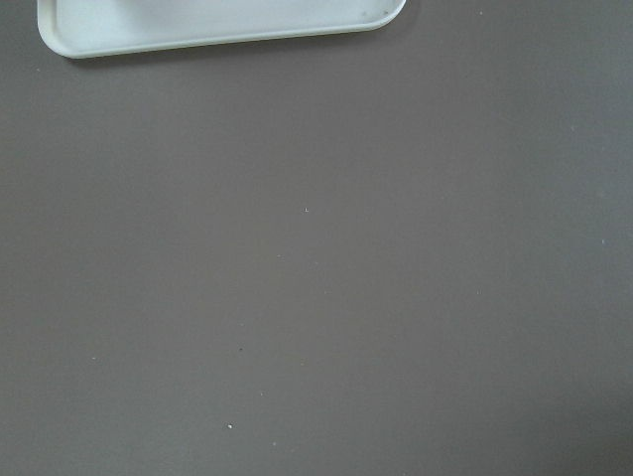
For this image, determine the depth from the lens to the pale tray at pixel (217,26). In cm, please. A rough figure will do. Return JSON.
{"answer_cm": 38}
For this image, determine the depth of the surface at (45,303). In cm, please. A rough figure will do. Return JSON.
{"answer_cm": 39}
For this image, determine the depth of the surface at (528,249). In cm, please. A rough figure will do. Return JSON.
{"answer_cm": 35}
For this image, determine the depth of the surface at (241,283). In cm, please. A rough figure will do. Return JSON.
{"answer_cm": 37}
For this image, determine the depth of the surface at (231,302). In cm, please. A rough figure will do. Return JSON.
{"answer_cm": 37}
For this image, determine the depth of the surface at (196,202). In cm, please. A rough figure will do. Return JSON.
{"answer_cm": 38}
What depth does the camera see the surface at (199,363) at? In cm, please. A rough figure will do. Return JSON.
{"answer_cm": 37}
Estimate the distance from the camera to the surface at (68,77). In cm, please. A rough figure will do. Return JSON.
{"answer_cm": 39}
